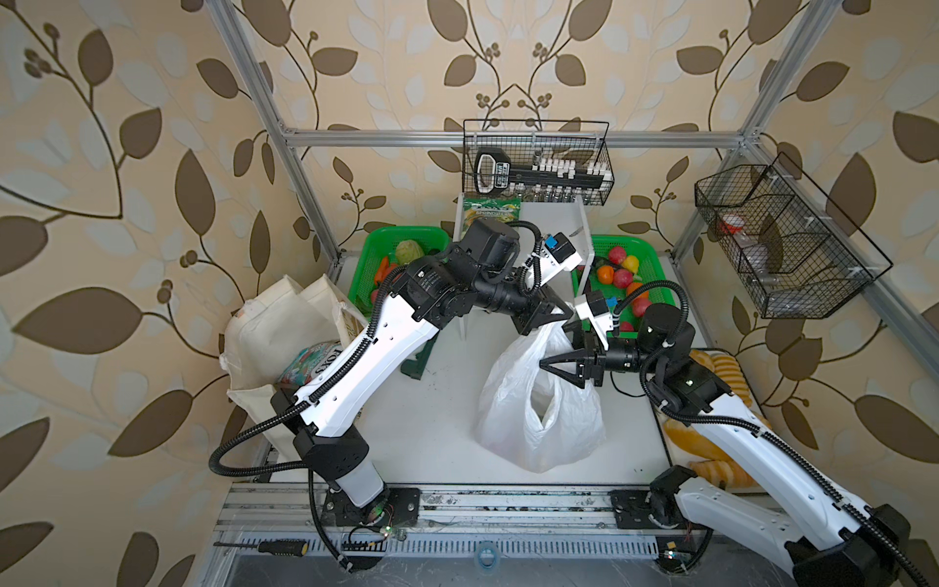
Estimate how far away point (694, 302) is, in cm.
116.1
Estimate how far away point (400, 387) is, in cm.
94.3
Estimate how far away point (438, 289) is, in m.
0.419
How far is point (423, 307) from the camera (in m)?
0.418
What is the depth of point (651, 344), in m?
0.535
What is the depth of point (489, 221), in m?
0.452
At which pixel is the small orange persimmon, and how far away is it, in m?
(606, 274), 1.103 m
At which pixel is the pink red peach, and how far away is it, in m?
(623, 279), 1.082 m
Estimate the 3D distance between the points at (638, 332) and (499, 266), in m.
0.250
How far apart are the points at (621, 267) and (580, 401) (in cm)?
62.2
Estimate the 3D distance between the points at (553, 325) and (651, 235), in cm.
79.8
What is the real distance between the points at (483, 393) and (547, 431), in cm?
19.0
